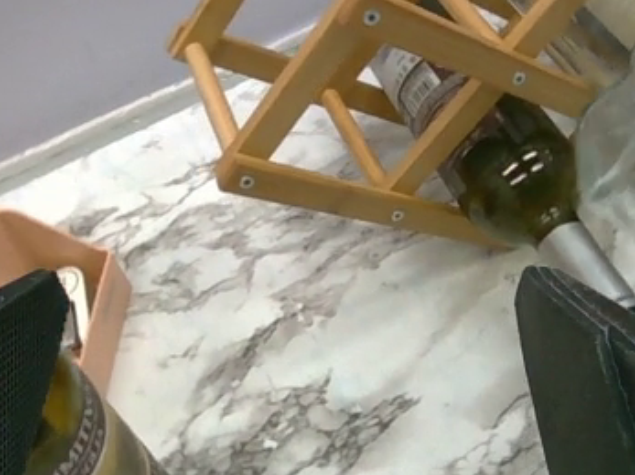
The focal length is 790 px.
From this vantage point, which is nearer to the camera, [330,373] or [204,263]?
[330,373]

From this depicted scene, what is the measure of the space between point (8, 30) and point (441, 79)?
0.336 meters

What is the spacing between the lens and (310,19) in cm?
70.5

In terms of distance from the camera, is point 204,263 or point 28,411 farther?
point 204,263

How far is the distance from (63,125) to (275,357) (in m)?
0.302

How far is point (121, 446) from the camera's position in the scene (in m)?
0.357

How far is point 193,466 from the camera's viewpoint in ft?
1.575

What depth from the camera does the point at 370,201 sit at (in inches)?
17.61

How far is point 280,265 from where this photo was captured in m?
0.556

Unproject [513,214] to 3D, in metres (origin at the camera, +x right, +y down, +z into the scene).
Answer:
(0.109, -0.013, 0.442)

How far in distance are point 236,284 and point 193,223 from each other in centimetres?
6.9

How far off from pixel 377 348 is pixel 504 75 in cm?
19.3

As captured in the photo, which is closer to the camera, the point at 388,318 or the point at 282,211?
the point at 388,318

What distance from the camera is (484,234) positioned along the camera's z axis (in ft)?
1.530

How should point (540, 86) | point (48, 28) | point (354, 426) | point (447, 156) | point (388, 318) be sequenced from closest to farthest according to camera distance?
1. point (540, 86)
2. point (447, 156)
3. point (354, 426)
4. point (388, 318)
5. point (48, 28)

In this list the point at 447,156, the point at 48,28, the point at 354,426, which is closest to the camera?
the point at 447,156

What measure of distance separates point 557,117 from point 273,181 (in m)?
0.188

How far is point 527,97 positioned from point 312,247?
199 mm

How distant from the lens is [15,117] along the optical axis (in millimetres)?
649

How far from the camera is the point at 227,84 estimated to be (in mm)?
682

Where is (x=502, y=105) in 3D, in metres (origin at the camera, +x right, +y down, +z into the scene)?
(0.107, -0.077, 0.455)

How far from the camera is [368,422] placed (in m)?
0.477

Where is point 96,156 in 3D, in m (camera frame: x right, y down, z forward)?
(-0.183, -0.068, 0.653)
